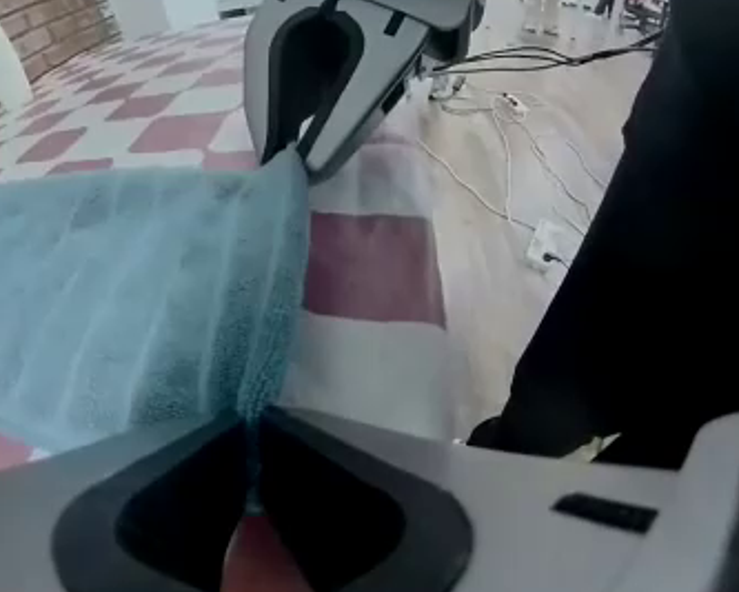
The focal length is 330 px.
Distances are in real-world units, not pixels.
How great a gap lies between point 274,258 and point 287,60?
0.116 metres

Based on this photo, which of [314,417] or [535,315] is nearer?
[314,417]

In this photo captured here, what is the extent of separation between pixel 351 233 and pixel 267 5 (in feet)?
0.459

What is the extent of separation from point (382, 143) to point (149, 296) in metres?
0.184

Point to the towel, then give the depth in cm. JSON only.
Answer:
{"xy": [81, 289], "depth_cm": 12.1}

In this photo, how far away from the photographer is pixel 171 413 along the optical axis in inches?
4.44

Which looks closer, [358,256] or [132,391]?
[132,391]

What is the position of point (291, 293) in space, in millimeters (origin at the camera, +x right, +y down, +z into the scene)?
(-31, 0, 134)

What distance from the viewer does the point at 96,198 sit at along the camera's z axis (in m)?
0.149

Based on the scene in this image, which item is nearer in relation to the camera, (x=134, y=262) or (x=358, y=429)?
(x=358, y=429)

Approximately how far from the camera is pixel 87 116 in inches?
10.44

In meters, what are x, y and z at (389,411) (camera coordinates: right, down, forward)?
(0.008, 0.042, 0.127)

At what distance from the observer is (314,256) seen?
16.5cm

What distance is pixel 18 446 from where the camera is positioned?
9.3cm

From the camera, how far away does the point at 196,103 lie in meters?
0.271

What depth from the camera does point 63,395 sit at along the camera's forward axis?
4.04 inches

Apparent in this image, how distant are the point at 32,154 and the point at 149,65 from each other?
10.66 inches

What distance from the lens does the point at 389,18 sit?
134mm
